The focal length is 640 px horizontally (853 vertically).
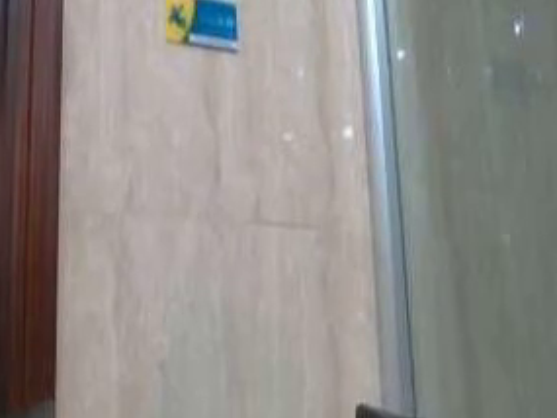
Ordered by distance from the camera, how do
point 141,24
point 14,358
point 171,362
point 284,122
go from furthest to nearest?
point 284,122
point 141,24
point 171,362
point 14,358

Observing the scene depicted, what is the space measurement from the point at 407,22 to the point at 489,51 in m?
0.180

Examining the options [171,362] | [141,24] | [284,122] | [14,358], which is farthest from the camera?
[284,122]

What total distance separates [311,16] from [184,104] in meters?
0.258

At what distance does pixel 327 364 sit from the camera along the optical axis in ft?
3.102

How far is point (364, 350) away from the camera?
975mm

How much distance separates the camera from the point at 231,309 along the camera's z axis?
2.934ft

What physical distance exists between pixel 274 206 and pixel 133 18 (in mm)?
293

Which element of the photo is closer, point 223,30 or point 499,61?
point 499,61

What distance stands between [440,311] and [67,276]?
1.713 feet

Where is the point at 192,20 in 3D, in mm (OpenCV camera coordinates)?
(-133, -216, 957)

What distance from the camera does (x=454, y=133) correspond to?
0.965m

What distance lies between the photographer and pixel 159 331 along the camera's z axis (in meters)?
0.842

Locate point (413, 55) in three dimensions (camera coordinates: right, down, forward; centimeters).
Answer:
(20.6, -18.3, 105.2)

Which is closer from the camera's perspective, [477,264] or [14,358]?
[14,358]

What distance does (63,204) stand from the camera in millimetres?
817

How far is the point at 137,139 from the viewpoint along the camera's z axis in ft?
2.891

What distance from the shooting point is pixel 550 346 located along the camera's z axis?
0.781 m

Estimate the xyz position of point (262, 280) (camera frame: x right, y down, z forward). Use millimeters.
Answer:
(-26, 75, 925)

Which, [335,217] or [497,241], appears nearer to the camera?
[497,241]

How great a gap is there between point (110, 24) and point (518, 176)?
0.565m

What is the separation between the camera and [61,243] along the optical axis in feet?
2.643

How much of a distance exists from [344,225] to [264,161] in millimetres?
146
